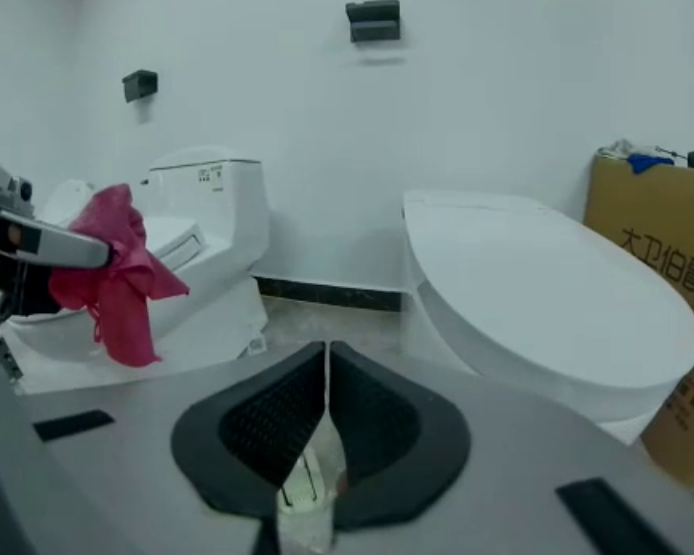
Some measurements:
Operator: Estimate the true distance between pixel (283, 387) and pixel (138, 56). Tell me briefly.
Robot: About 1545 millimeters.
Operator: Checking: how far is pixel (277, 314) from my camera right now? Tell me briefly.
Robot: 942 millimeters from the camera.
Operator: what depth is pixel (181, 88) at
Tell me briefly.
Robot: Pixel (181, 88) sits about 683 millimeters away.
Operator: For this image, determine the depth of pixel (237, 139). Tell me briefly.
Robot: The depth is 760 millimeters.
